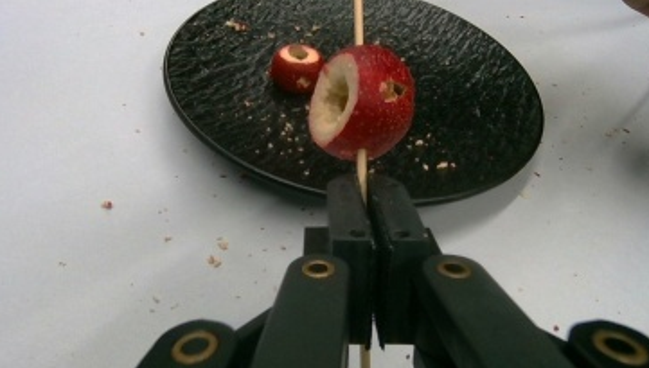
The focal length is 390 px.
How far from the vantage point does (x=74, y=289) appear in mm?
140

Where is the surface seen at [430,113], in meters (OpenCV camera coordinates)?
(0.059, -0.039, 0.219)

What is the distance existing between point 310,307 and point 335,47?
225mm

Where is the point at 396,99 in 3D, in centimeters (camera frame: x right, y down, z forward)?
(1.5, -1.8, 8.3)

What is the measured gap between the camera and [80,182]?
0.564 feet

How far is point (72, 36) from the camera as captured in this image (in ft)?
0.803

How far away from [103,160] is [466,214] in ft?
0.568

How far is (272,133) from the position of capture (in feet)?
0.612

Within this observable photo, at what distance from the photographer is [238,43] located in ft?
0.772

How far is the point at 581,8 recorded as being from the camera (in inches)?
14.88

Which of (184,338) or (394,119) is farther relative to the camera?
(394,119)

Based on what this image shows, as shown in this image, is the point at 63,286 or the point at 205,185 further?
the point at 205,185

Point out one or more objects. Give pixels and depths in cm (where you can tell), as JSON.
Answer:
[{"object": "skewer", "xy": [358, 6]}, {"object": "speared fruit", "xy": [362, 101], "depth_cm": 8.2}]

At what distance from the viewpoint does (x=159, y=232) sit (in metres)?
0.160

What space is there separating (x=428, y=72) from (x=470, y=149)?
0.248 feet

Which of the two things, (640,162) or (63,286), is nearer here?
(63,286)

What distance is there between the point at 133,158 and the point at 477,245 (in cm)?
16.4

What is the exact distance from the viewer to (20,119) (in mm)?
193
